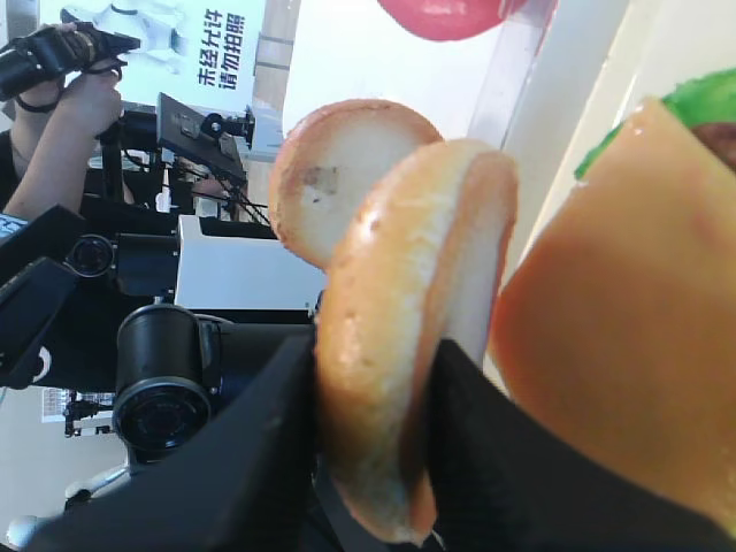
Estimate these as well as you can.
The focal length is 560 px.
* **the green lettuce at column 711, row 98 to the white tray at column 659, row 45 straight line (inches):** 2
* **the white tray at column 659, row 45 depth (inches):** 7
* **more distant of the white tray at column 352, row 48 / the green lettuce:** white tray
